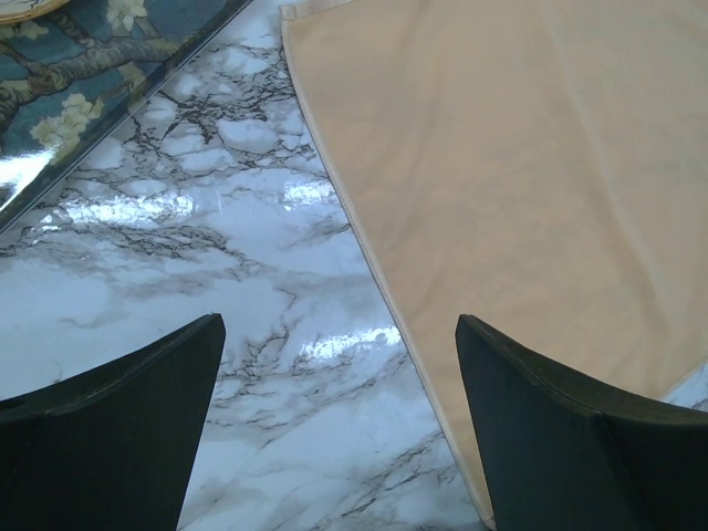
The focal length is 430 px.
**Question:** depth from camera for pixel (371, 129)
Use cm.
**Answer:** It's about 32.8 cm away.

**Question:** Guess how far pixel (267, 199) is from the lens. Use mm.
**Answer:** Somewhere near 305 mm.

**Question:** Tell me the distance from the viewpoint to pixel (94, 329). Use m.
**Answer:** Pixel (94, 329) sits about 0.272 m away.

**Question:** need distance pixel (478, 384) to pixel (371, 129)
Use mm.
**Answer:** ~247 mm

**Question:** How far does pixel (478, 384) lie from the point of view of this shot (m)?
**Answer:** 0.126 m, roughly.

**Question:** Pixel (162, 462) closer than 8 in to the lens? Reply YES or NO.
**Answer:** YES

